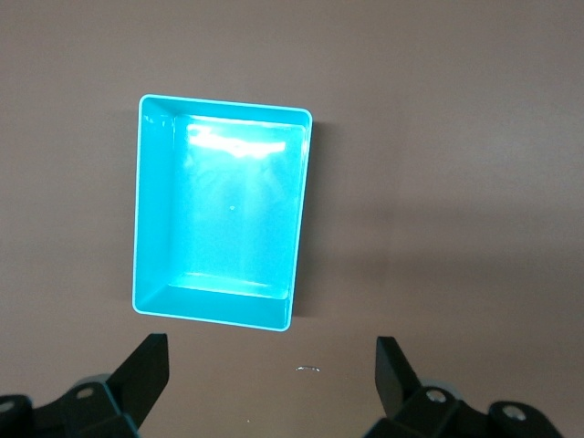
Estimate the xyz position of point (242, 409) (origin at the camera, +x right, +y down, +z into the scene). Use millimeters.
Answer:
(-99, 350, 661)

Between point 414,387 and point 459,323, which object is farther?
point 459,323

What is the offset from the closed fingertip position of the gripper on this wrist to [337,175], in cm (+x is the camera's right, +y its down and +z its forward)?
(8.0, -14.0, 42.2)

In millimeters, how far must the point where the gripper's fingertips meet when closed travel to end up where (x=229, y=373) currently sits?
544

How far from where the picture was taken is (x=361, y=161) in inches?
22.88

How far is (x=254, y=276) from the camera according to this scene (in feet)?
2.032

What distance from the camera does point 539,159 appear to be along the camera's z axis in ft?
1.856

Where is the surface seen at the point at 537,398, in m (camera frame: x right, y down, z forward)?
(0.432, 0.314, 0.627)

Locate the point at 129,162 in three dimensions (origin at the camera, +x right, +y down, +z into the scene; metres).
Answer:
(-0.283, -0.103, 0.602)

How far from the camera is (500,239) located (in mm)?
588

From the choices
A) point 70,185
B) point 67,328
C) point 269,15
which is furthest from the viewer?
point 67,328

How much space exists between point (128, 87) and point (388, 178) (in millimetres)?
457

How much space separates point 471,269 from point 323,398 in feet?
1.151

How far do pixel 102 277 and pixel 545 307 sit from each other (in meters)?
0.780

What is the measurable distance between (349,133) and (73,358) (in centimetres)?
65.3

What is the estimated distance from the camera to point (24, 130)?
0.602 metres

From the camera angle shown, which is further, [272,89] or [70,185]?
[70,185]

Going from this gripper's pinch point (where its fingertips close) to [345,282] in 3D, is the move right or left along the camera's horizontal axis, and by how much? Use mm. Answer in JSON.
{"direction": "right", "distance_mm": 98}

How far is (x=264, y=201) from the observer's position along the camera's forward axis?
0.598 meters

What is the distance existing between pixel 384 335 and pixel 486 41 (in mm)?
507

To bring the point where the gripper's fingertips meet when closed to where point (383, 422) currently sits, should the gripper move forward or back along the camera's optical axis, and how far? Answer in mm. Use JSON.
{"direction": "back", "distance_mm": 78}

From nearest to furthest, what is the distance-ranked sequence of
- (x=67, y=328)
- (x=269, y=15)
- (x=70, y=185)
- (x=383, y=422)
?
(x=383, y=422)
(x=269, y=15)
(x=70, y=185)
(x=67, y=328)

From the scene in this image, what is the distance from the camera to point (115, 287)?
0.637m

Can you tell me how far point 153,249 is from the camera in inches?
22.37

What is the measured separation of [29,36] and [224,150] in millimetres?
369

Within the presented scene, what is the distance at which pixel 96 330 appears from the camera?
0.652 m
